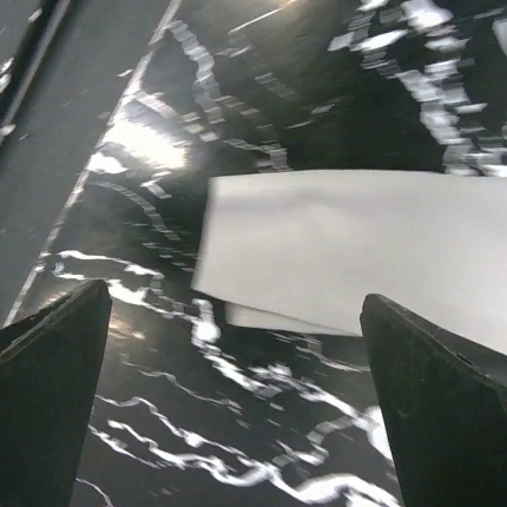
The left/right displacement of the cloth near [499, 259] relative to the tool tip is 122 mm to the right.
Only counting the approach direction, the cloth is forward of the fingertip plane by 47 mm.
